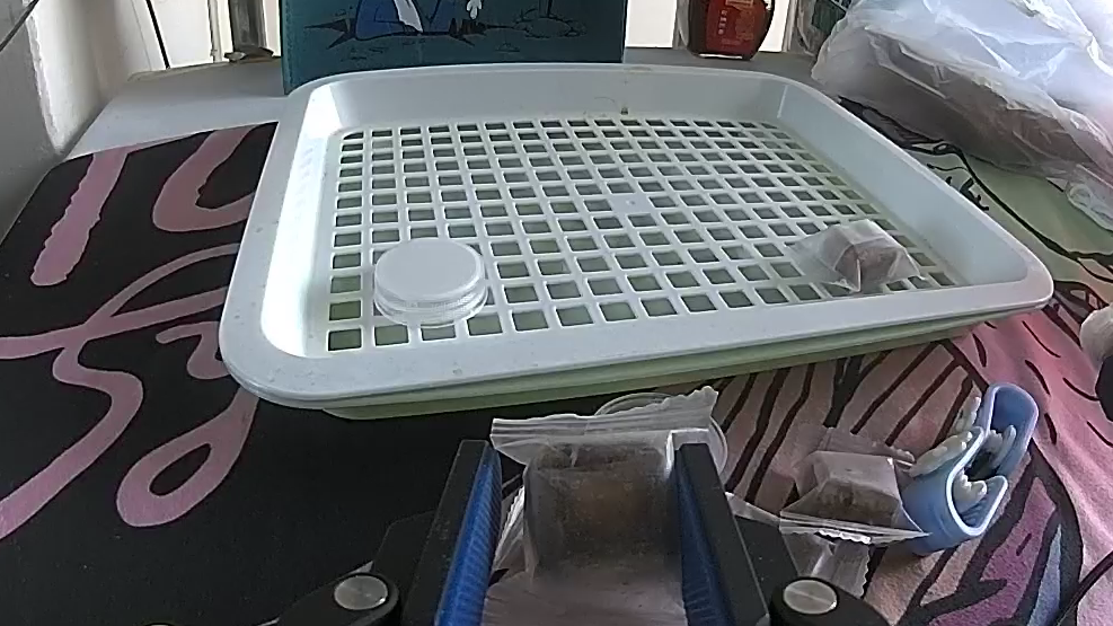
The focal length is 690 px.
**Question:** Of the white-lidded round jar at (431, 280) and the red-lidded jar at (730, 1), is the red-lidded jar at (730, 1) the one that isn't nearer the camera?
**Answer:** yes

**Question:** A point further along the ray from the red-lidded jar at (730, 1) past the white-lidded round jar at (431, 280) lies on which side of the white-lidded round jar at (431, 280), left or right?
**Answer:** left

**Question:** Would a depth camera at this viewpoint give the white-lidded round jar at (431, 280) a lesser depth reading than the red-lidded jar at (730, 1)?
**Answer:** yes

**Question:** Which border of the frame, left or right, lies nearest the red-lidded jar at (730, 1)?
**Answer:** right

